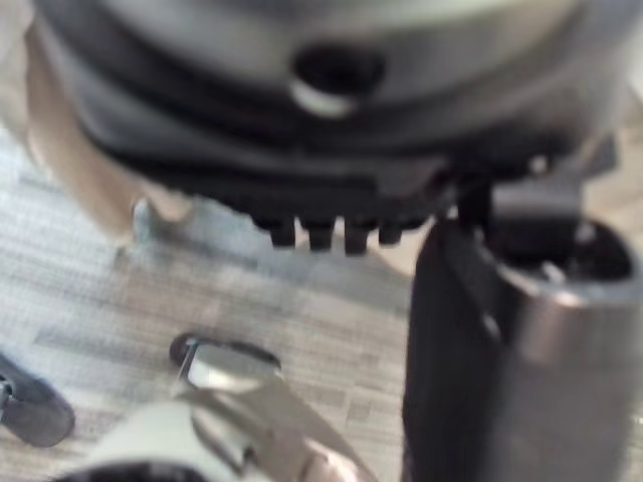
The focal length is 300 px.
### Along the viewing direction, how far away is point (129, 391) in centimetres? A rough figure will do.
Around 58 centimeters.

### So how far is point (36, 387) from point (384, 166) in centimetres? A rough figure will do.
Around 78 centimeters.

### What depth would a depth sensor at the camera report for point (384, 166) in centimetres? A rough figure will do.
Around 5 centimeters.

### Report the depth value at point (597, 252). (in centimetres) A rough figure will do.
Around 5 centimeters.

